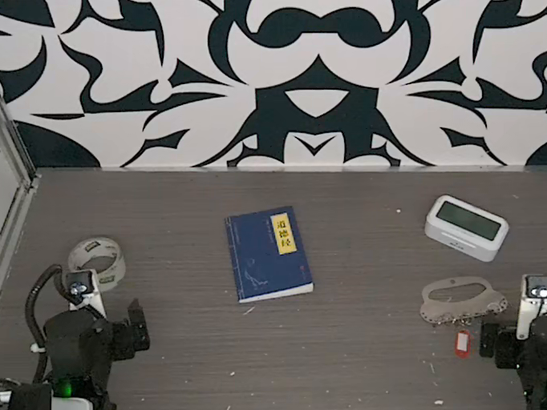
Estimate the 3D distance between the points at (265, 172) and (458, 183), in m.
0.394
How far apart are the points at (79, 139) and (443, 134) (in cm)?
72.8
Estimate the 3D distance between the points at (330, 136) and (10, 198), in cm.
66.5
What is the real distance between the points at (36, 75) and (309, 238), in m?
0.575
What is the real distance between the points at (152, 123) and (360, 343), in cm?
58.2
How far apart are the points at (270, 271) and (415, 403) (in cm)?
32.9
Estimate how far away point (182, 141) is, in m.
1.221
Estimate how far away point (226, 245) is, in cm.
111.1
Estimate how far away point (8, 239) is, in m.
1.188
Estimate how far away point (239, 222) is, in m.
1.131
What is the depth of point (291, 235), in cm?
110.6
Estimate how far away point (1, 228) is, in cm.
120.0
